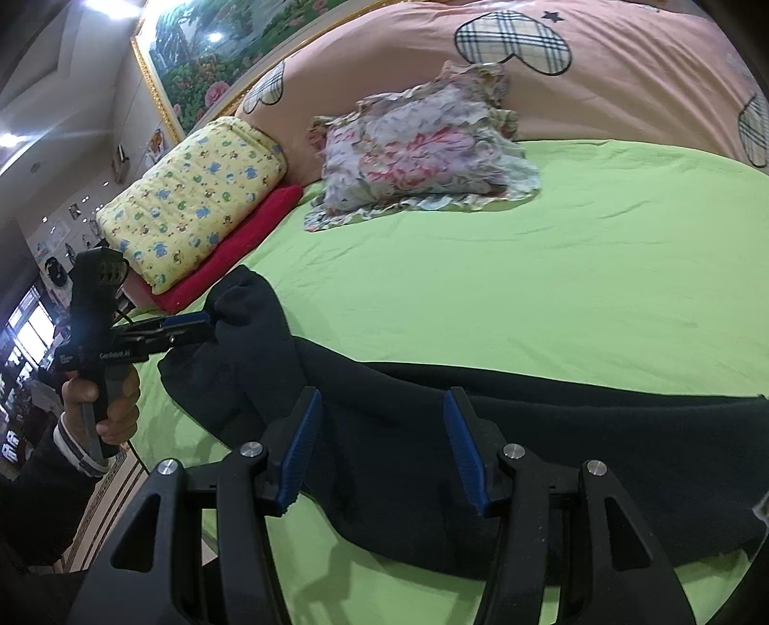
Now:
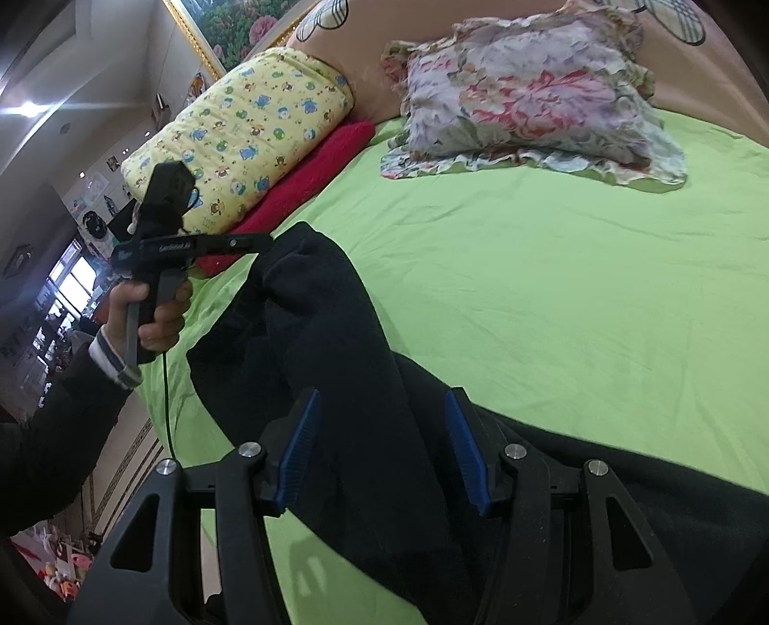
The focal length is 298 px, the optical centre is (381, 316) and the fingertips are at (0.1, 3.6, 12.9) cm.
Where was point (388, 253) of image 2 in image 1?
[302, 284]
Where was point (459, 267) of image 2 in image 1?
[346, 287]
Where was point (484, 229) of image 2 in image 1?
[365, 260]
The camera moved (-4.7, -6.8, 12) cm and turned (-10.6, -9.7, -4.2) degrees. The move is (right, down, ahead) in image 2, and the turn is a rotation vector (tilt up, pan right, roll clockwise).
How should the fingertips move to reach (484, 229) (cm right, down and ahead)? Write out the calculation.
Same point in image 1: (365, 260)
Lens distortion: too large to triangulate
Depth ≈ 27.7 cm
Right of the camera ≈ 10.3 cm
Down from the camera ≈ -8.8 cm
From the fingertips = (right, down, depth) - fingertips = (10.3, -8.8, 27.7) - (0.1, 3.6, 12.9) = (10.2, -12.4, 14.8) cm
Between the fingers? no
